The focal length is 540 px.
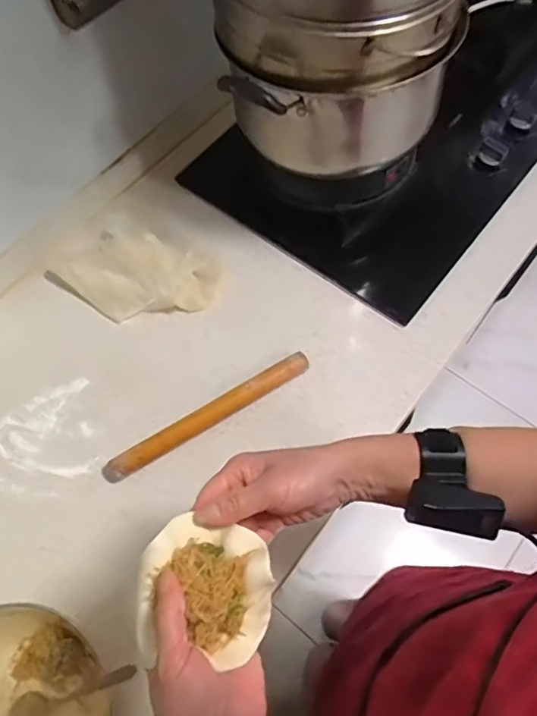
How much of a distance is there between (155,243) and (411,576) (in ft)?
1.967

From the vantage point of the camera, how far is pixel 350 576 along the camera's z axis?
1318 millimetres

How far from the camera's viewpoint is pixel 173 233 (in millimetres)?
850

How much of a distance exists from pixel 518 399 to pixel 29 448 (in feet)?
4.200

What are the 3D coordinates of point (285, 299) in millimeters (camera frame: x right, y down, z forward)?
(25, -83, 777)

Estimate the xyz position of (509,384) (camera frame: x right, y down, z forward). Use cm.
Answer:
(67.4, 7.3, 151.4)

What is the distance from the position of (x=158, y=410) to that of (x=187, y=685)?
410mm

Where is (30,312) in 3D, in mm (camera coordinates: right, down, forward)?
(-347, -67, 788)

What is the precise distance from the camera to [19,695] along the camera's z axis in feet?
1.898

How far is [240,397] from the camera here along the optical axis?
693mm

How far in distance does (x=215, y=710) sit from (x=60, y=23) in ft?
2.354

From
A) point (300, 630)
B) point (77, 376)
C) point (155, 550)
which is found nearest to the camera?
point (155, 550)

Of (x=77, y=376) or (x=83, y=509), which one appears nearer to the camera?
(x=83, y=509)

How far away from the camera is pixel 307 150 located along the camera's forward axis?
0.718m

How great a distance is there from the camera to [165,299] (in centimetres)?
76.2

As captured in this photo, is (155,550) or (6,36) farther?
(6,36)

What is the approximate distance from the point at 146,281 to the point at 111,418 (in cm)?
19.9

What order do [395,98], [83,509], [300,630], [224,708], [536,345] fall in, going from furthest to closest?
1. [536,345]
2. [300,630]
3. [83,509]
4. [395,98]
5. [224,708]

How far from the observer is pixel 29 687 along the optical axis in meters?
0.582

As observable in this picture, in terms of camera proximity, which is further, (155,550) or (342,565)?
(342,565)

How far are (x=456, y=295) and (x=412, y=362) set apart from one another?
12.6cm

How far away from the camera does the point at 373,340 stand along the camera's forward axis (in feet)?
2.443

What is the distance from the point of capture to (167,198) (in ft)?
2.864
